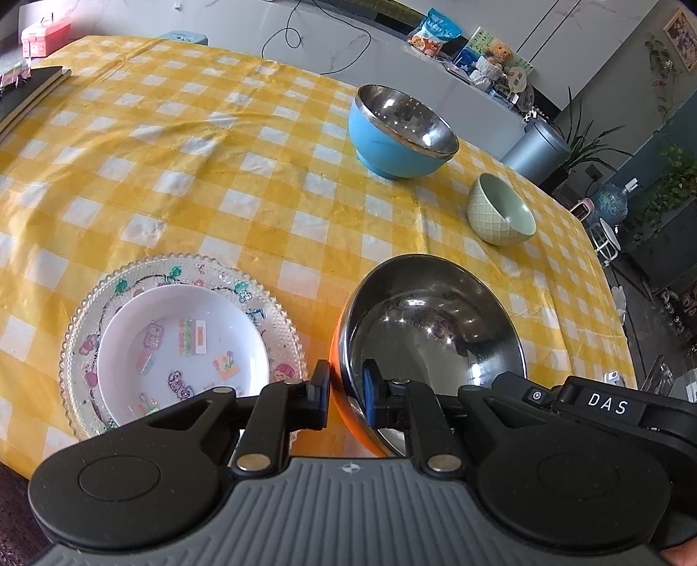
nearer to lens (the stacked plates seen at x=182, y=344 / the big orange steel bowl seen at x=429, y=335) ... the stacked plates
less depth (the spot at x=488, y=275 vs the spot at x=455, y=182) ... the spot at x=488, y=275
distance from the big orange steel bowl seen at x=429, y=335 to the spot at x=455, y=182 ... 11 inches
